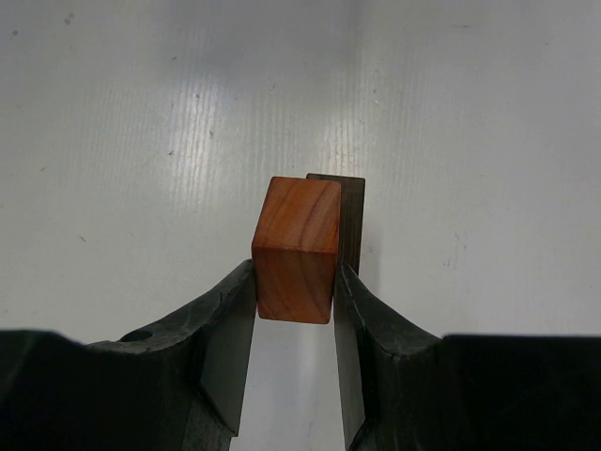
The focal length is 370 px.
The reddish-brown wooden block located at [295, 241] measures 2.9 centimetres across.
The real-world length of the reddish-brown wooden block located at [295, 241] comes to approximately 5.7 centimetres.
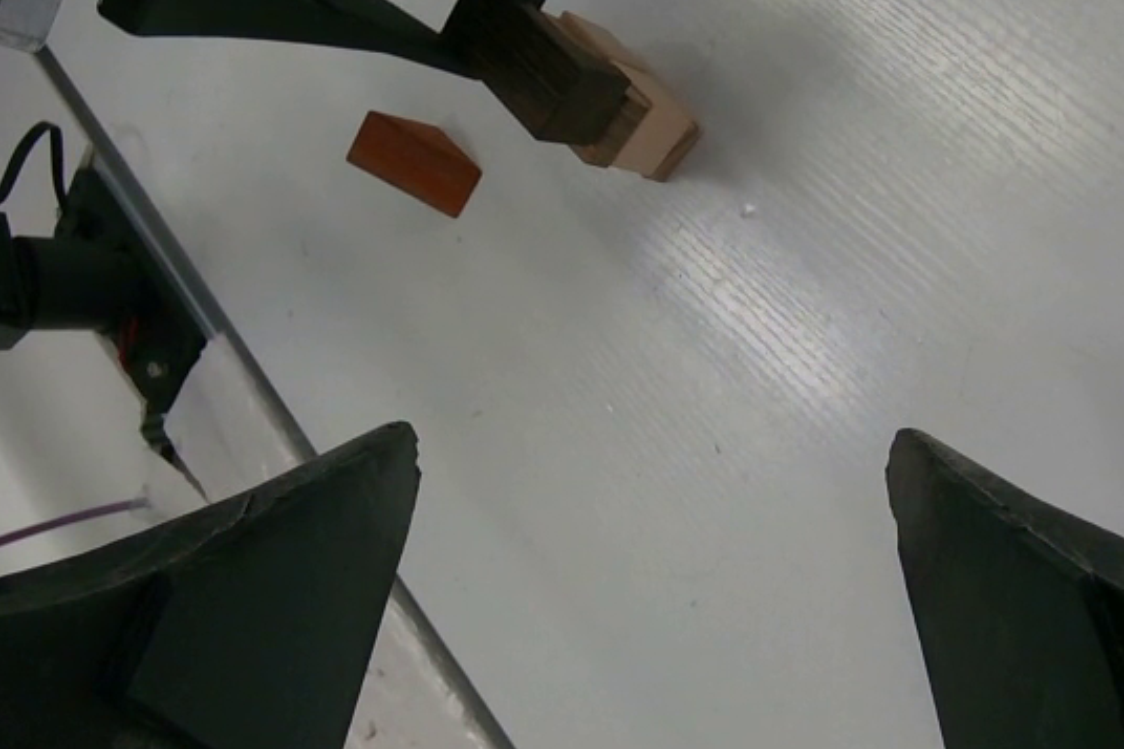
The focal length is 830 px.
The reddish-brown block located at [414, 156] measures 3.6 centimetres across.
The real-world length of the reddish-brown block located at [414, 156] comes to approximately 5.9 centimetres.
